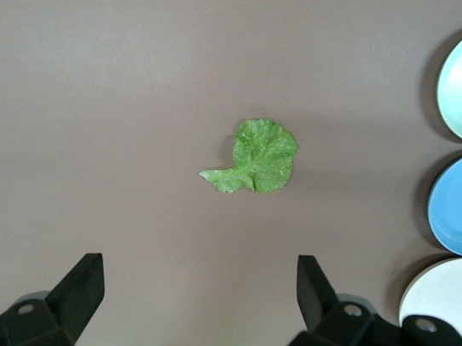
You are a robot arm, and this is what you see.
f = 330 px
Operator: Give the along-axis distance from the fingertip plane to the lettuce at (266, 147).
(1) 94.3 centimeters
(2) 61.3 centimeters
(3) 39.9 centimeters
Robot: (3) 39.9 centimeters
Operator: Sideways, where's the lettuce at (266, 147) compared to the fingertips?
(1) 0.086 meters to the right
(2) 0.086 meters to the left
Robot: (1) 0.086 meters to the right
